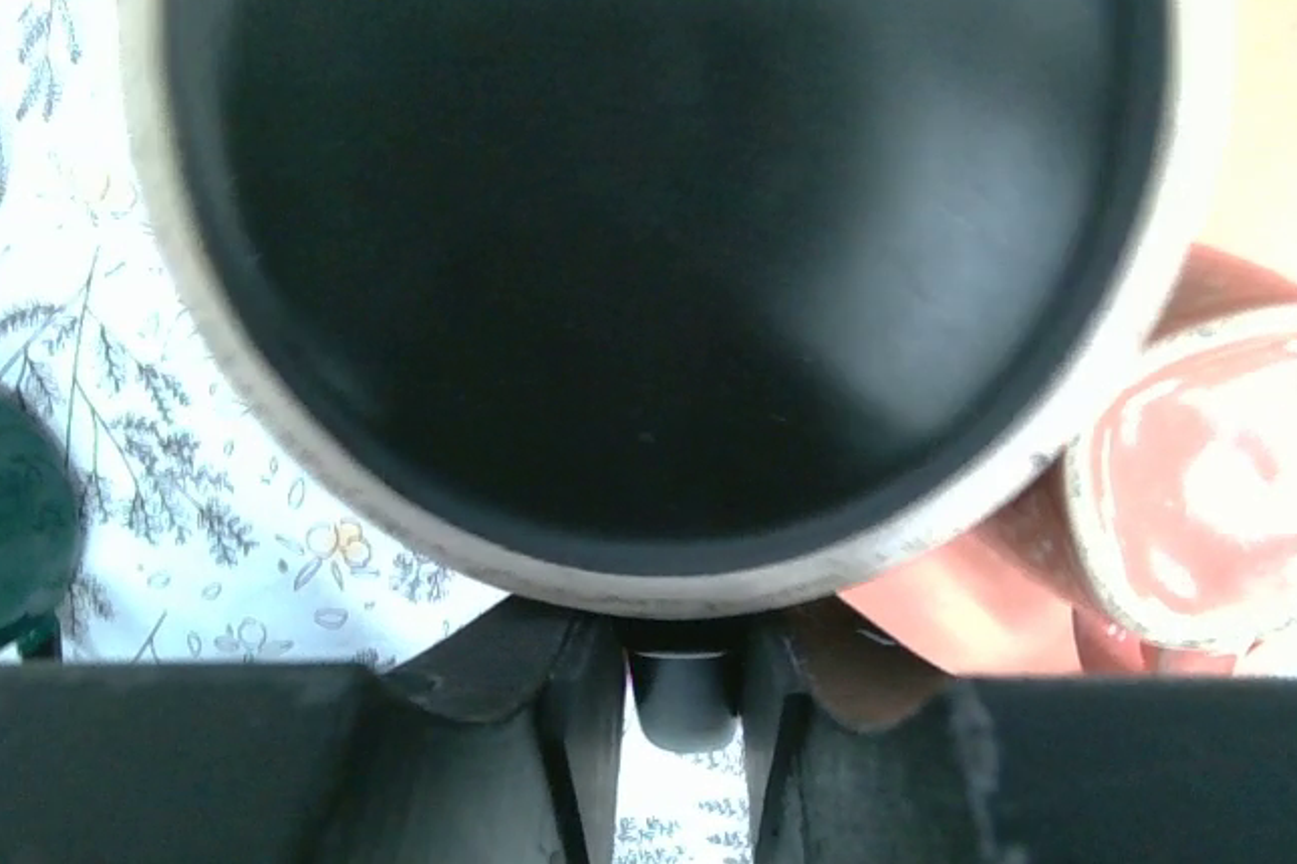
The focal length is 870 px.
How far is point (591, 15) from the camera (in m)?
0.08
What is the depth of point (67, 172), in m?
0.21
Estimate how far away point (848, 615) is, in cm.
9.3
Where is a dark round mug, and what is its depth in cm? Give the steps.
Location: (675, 222)
Opposite edges: (172, 269), (1177, 269)
Apparent size = 1177 - 172 = 1005 px
True size ≈ 9.6 cm
Distance = focal length · true size / apparent size = 870 · 9.6 / 1005 = 8.3 cm
